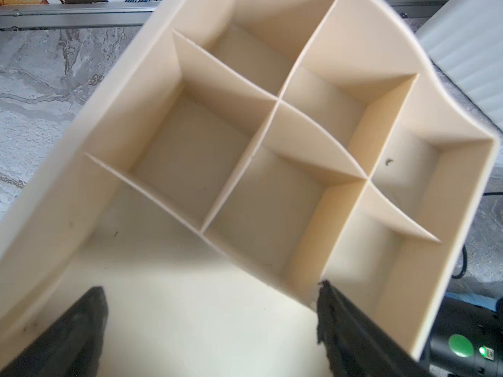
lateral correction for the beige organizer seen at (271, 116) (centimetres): right: 2.4
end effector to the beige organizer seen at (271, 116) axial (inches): 1.6
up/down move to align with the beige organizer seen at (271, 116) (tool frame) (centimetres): up: 5.5
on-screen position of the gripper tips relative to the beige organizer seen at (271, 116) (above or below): below
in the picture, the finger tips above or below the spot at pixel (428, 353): above
